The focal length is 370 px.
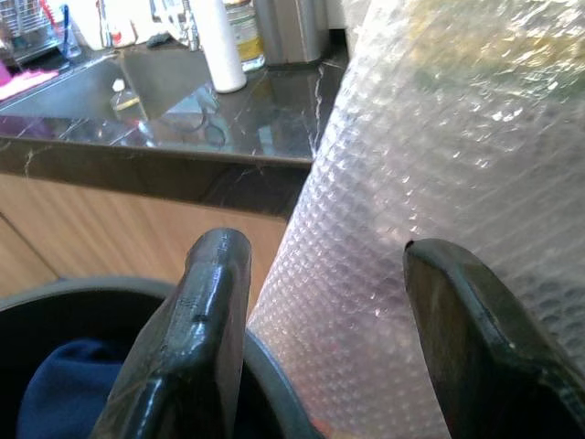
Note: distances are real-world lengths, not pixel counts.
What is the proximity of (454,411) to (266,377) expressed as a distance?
0.10 meters

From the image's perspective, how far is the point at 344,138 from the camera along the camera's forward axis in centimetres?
17.3

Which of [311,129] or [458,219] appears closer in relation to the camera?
[458,219]

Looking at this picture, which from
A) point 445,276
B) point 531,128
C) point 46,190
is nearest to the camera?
point 445,276

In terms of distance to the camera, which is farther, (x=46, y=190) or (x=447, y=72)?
(x=46, y=190)

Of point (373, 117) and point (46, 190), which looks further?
point (46, 190)

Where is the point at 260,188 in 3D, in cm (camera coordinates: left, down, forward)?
(5.1, -4.0, 50.1)

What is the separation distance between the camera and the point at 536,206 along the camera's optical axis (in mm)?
130

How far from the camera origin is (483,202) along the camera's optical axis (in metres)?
0.14

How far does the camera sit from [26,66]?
1.00 meters

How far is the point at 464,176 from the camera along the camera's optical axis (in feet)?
0.45

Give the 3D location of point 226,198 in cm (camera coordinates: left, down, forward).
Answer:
(10.5, -3.0, 54.5)

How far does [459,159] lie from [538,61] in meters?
0.04

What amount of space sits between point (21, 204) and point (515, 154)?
1.11m

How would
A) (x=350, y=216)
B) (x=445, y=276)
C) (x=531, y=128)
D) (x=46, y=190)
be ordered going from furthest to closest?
(x=46, y=190), (x=350, y=216), (x=531, y=128), (x=445, y=276)

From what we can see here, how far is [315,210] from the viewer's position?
0.21 m

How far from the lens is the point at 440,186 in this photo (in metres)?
0.15

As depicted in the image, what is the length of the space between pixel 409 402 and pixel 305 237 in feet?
0.35

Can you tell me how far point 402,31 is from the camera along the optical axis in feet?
0.44

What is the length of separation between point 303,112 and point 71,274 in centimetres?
79.7

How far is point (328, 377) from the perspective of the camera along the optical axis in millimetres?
232

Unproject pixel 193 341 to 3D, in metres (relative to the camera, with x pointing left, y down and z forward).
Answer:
(0.017, 0.020, 0.060)

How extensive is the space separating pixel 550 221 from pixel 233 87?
23.90 inches
